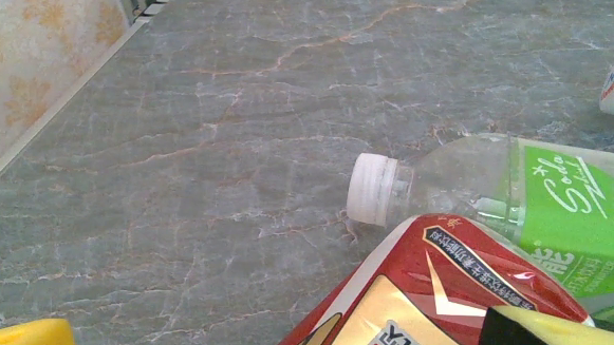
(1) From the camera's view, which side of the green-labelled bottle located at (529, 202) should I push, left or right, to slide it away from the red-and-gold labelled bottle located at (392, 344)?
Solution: left
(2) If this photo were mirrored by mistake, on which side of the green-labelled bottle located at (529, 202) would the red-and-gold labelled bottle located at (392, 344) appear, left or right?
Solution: right
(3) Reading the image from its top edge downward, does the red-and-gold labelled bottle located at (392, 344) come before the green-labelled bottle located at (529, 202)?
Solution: no
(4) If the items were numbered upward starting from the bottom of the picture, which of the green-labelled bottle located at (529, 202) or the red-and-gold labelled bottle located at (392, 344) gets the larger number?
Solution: the green-labelled bottle
